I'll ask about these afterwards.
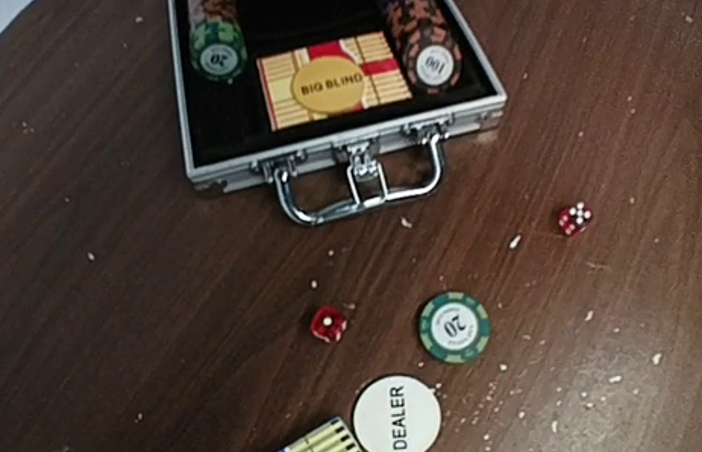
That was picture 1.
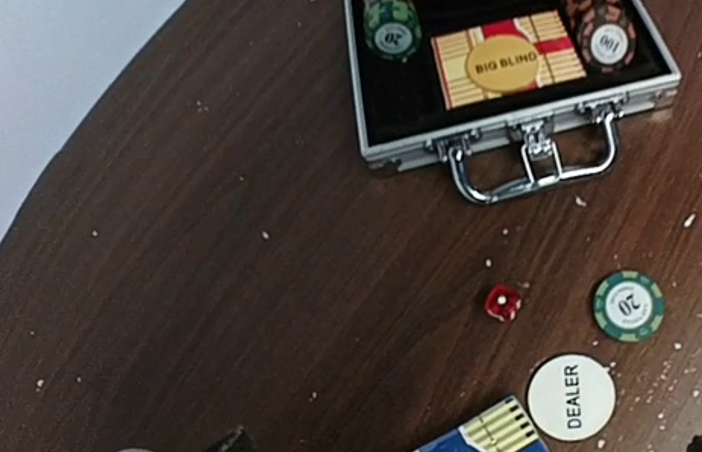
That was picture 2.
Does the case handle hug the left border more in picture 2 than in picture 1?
No.
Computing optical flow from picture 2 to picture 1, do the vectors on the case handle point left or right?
Left.
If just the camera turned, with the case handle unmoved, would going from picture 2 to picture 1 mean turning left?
No.
